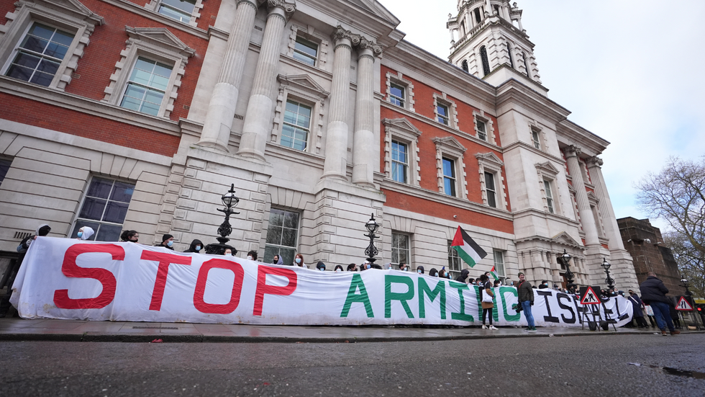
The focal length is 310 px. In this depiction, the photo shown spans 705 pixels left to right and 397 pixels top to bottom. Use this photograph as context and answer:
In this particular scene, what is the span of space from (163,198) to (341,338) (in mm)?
8763

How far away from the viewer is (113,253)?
6.36m

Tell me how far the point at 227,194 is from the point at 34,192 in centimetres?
559

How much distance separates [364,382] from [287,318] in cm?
526

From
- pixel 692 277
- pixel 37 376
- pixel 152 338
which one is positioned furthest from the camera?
pixel 692 277

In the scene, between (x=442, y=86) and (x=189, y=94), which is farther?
(x=442, y=86)

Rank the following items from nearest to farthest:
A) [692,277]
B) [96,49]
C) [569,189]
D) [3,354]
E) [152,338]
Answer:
[3,354] < [152,338] < [96,49] < [569,189] < [692,277]

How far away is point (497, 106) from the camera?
23547 millimetres

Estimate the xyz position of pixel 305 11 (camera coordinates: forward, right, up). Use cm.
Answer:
(1595, -242, 956)

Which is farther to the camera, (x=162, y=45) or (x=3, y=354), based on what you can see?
(x=162, y=45)

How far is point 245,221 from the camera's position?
11.0 meters

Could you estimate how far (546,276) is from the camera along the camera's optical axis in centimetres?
1783

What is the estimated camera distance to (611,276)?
2394 cm

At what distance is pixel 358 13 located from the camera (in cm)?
1697

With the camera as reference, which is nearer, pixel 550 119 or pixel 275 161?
pixel 275 161

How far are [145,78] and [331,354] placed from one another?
13548mm

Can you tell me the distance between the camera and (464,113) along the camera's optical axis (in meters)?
21.5

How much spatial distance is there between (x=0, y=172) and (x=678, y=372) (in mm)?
16007

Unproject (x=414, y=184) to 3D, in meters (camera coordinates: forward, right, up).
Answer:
(16.89, 3.38, 0.74)

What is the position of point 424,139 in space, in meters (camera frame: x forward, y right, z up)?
(18.53, 4.27, 3.52)

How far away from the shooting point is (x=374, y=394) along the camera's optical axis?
7.71ft

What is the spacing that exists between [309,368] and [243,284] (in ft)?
15.1

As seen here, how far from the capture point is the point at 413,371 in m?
3.21
